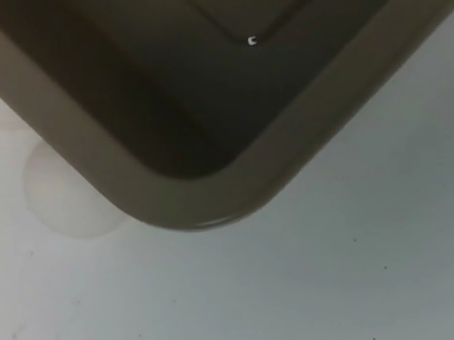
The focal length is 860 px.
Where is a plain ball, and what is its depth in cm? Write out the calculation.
Pixel: (67, 203)
Edge pixels: (25, 165), (101, 235)
Apparent size = √((101 − 25)² + (235 − 165)²) = 103 px
Actual size ≈ 3.7 cm
Depth = focal length × actual size ÷ apparent size = 860 × 3.7 ÷ 103 = 30.9 cm
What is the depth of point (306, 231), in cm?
32.2
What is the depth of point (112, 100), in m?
0.281
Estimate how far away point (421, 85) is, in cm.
32.4
